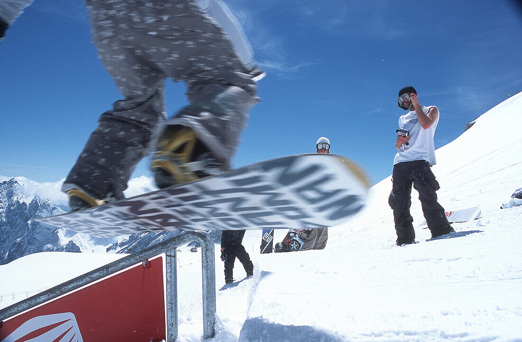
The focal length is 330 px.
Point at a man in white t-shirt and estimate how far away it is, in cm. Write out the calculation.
Position in the image: (415, 168)
Endpoints: (412, 87), (414, 242)
Size in the image = sqrt((414 - 412)^2 + (242 - 87)^2) = 155 px
Real size ≈ 161.7 cm
Depth = focal length * real size / size in the image = 330 * 161.7 / 155 = 344.3 cm
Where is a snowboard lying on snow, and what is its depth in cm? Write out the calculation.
Position in the image: (461, 215)
Endpoints: (421, 223), (480, 212)
Size in the image = sqrt((480 - 421)^2 + (223 - 212)^2) = 60 px
Real size ≈ 73.0 cm
Depth = focal length * real size / size in the image = 330 * 73.0 / 60 = 401.5 cm
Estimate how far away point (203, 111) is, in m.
1.560
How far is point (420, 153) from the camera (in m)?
3.350
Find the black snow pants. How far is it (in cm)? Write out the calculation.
Position in the image: (426, 198)
Endpoints: (409, 161), (432, 236)
Size in the image = sqrt((432 - 409)^2 + (236 - 161)^2) = 78 px
Real size ≈ 82.0 cm
Depth = focal length * real size / size in the image = 330 * 82.0 / 78 = 346.9 cm
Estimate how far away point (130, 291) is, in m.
1.947
